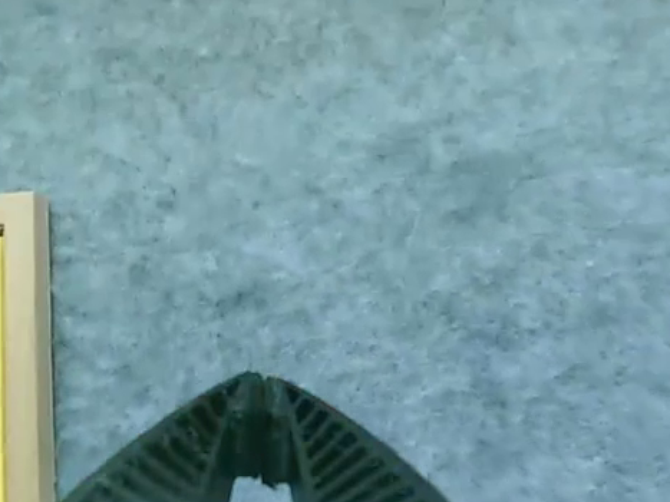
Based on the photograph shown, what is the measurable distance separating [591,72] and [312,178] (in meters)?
0.085

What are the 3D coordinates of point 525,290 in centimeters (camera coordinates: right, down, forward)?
(5.1, 1.1, 17.7)

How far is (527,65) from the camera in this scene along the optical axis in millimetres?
192

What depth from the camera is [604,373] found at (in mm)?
172

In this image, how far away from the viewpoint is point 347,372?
178mm

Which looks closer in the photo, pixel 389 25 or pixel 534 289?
pixel 534 289

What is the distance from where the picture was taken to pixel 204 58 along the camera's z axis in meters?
0.201

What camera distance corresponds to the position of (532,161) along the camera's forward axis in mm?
186

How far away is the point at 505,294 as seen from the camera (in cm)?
17.8

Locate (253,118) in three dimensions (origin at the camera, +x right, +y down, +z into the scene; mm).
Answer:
(-25, -40, 195)

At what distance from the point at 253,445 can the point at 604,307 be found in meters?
0.106

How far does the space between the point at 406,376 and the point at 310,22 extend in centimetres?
11.0

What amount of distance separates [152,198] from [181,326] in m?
0.040

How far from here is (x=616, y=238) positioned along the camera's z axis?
179 mm

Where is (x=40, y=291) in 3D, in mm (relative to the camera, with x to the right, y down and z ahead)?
(-85, 12, 183)

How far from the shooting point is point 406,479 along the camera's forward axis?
0.097 meters

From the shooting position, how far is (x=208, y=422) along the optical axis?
110 millimetres

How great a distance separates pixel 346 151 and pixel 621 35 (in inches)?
3.35

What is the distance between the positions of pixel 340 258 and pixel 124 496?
4.15 inches
